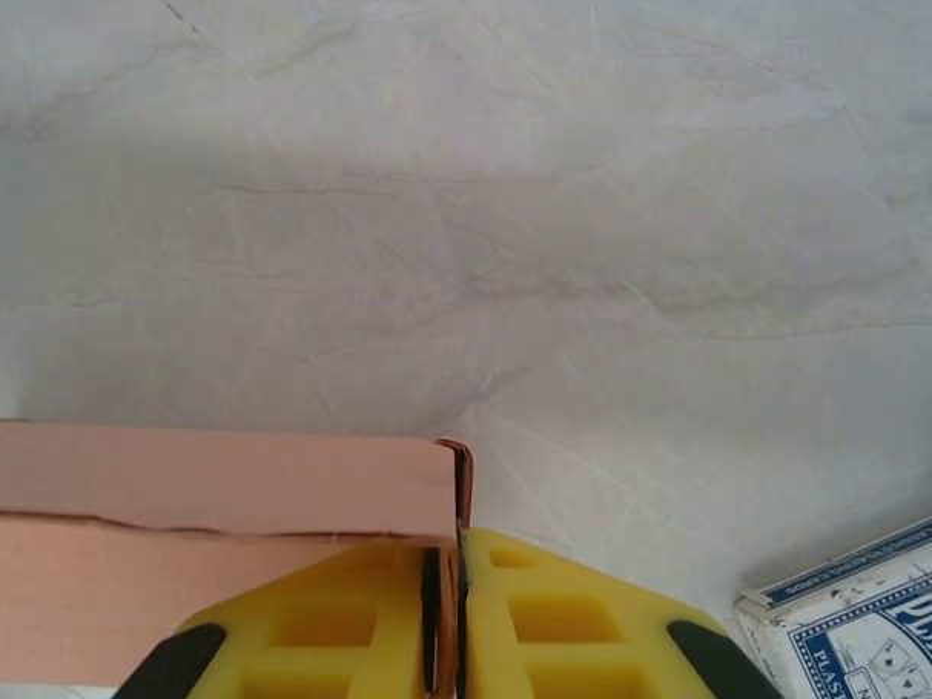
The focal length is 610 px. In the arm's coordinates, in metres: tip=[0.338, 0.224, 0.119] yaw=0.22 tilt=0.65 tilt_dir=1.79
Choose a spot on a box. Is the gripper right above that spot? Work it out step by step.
Box: pixel (837, 630)
Spot straight below the gripper: (442, 503)
Gap right in the picture ≈ 0.112 m
Gap up in the picture ≈ -0.035 m
Picture right, in the arm's axes = (cos(yaw), sin(yaw)) = (cos(0.22), sin(0.22)) = (0.976, 0.218)
Picture up, in the arm's axes = (-sin(yaw), cos(yaw)) = (-0.218, 0.976)
Move = gap right · picture right + gap up · picture up = 0.112 · (0.976, 0.218) + (-0.035) · (-0.218, 0.976) = (0.117, -0.010) m
Goal = tip + move = (0.338, 0.224) + (0.117, -0.010) = (0.455, 0.214) m
Length of the move = √(0.117² + (-0.010)²) = 0.117 m
Lined up (within 0.02 m)? 0.117 ≥ 0.02, so no
